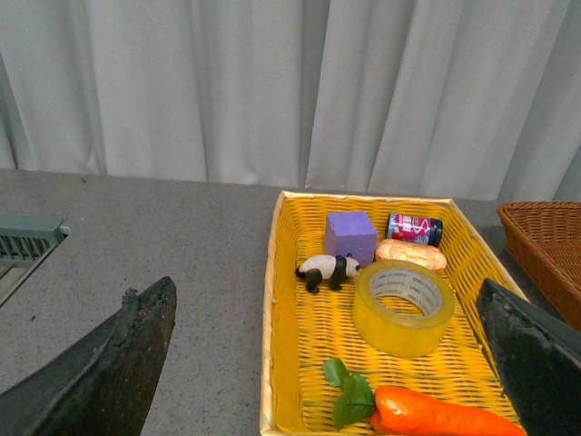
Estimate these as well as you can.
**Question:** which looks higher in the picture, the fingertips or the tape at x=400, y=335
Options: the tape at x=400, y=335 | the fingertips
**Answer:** the fingertips

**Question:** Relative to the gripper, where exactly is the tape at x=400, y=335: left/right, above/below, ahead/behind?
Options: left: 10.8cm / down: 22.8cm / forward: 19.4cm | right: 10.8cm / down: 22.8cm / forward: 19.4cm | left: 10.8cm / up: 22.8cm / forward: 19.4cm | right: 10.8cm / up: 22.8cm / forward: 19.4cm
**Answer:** right: 10.8cm / down: 22.8cm / forward: 19.4cm

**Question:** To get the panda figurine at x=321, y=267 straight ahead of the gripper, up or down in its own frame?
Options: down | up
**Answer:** down

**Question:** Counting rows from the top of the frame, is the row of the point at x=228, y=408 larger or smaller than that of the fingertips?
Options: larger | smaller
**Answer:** larger

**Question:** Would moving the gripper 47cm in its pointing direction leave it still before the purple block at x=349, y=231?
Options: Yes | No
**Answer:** No

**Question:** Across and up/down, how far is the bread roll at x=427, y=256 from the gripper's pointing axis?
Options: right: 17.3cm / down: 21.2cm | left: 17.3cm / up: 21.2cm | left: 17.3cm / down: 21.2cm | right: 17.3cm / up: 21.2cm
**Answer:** right: 17.3cm / down: 21.2cm

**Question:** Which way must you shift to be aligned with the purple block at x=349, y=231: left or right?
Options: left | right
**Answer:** right

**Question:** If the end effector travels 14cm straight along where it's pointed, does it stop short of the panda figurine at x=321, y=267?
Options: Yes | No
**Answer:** Yes

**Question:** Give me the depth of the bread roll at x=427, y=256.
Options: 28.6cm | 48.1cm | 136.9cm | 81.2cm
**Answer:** 48.1cm

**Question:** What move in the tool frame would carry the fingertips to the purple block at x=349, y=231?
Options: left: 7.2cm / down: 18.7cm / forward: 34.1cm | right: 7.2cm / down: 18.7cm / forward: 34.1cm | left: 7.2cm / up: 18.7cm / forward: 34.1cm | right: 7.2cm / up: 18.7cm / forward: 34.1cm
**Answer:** right: 7.2cm / down: 18.7cm / forward: 34.1cm

